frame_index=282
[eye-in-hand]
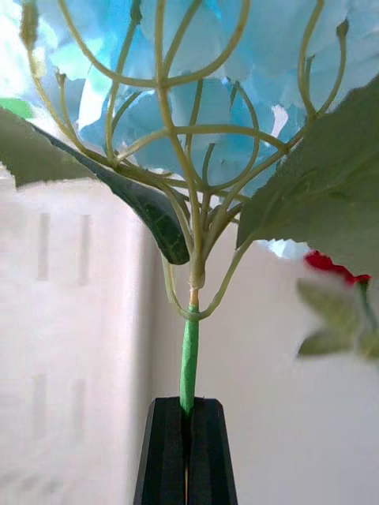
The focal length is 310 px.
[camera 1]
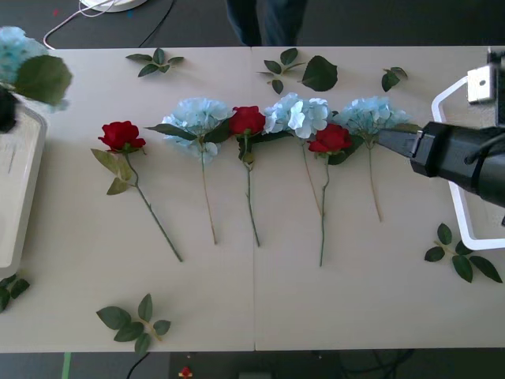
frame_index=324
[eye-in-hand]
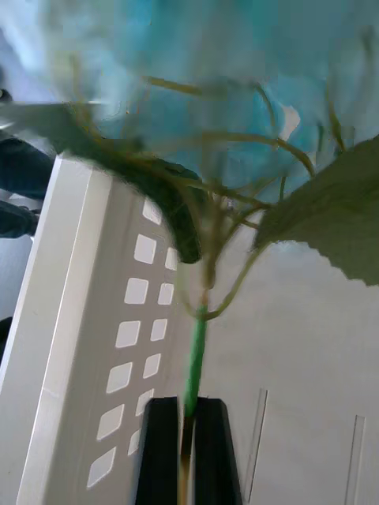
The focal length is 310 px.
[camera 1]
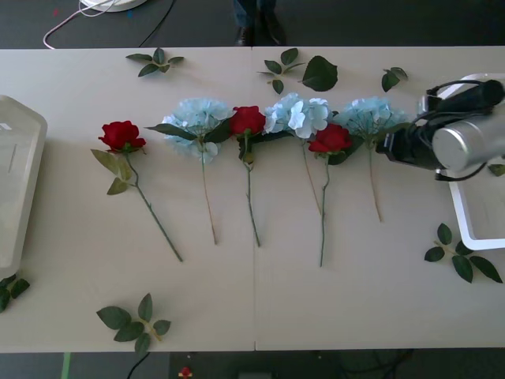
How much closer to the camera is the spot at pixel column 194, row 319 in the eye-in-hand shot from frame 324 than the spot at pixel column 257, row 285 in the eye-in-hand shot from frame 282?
0.084 m
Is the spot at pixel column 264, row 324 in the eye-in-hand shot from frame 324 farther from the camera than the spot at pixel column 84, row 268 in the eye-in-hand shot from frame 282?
no
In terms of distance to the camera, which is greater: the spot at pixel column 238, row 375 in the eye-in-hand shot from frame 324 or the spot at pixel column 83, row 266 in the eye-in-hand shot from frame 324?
the spot at pixel column 238, row 375 in the eye-in-hand shot from frame 324
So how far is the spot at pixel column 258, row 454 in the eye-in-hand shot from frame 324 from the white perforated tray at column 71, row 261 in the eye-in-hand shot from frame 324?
0.176 m
